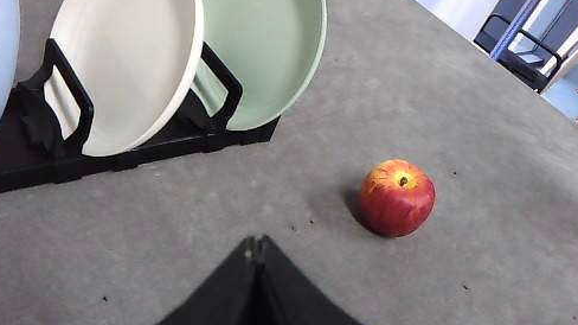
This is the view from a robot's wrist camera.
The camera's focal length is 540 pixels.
<question>How far apart are the fingertips and the yellow plate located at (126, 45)?</question>
<answer>427 millimeters</answer>
